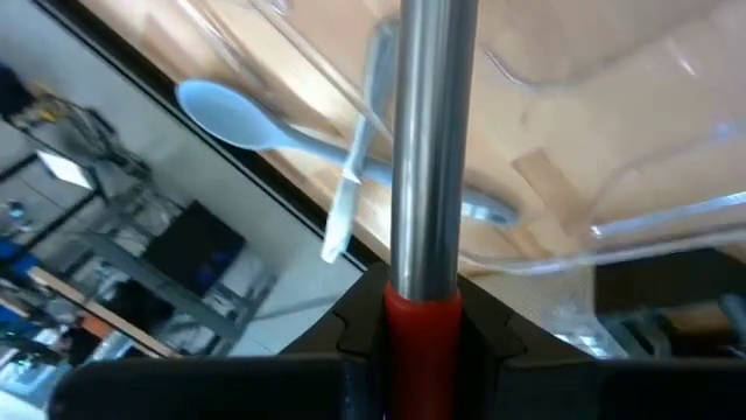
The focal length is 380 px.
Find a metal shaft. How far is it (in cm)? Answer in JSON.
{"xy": [438, 21], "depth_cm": 6.2}
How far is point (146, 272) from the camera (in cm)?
232.6
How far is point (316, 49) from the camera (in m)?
0.238
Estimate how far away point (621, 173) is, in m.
0.211
